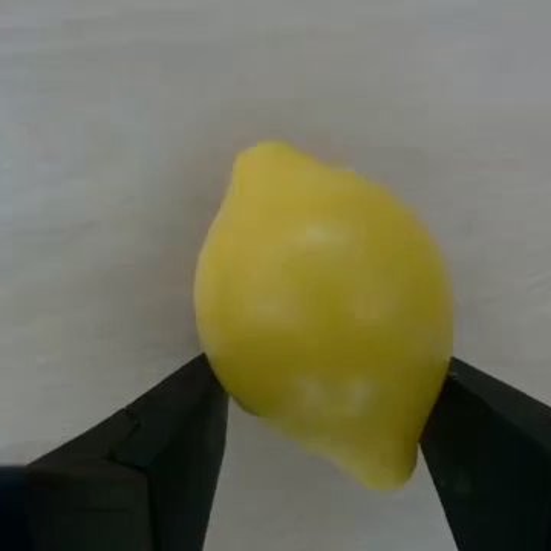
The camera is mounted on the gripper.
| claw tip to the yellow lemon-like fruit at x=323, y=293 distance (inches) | 1.2 |
